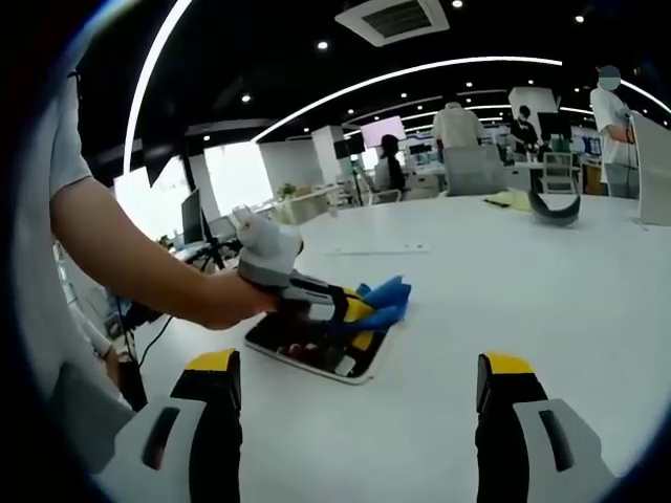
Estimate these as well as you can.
Input: Looking at this photo, what's the depth of pixel (469, 94)?
Output: 4.17 metres
Input: Length of the straight line joining pixel (303, 327) and pixel (282, 247)?
Output: 0.15 metres
Input: Is the distance from the camera to pixel (303, 327) greater than the distance to pixel (264, 170)?
Output: no
Input: Compute the norm of the vector from pixel (469, 94) to pixel (192, 199).
Output: 6.70 metres
Input: Say the depth of pixel (282, 247).
Output: 0.23 metres
Input: Identify whichever of pixel (296, 157) and pixel (507, 159) lies farther from the camera.
Output: pixel (296, 157)
Input: If I drew a straight line from pixel (264, 170) to pixel (507, 159), how long would it be?
Output: 5.35 metres
Input: Pixel (192, 199) is how far from the camera?
Output: 0.78 metres
